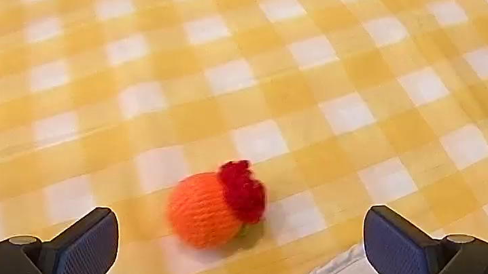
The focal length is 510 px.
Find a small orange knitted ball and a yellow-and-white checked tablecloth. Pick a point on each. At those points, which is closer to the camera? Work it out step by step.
Small orange knitted ball: at (204, 208), depth ≈ 24.8 cm
Yellow-and-white checked tablecloth: at (306, 21), depth ≈ 36.6 cm
Comparison: 24.8 < 36.6
Answer: small orange knitted ball
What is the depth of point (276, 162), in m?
0.293
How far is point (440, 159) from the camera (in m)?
0.291
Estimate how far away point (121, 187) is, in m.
0.283
